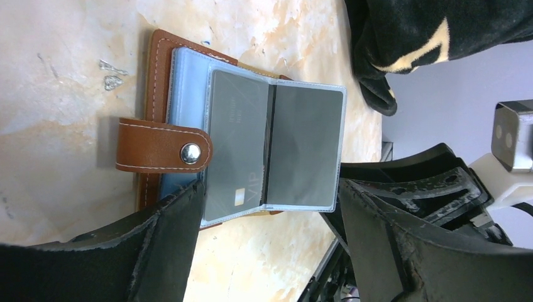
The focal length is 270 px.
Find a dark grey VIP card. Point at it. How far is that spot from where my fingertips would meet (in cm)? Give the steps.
Where the fingertips would meet: pixel (270, 186), depth: about 14.9 cm
Dark grey VIP card: pixel (239, 94), depth: about 16.3 cm
Ahead = object depth - fingertip depth = 16.3 - 14.9 = 1.4 cm
Right of the fingertips: about -1.9 cm
Down from the fingertips: about -5.3 cm
Total distance = sqrt(ahead^2 + right^2 + down^2) = sqrt(1.4^2 + (-1.9)^2 + (-5.3)^2) = 5.8 cm
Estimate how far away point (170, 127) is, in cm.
12.0
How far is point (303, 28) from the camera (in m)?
0.237
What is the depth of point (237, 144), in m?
0.167
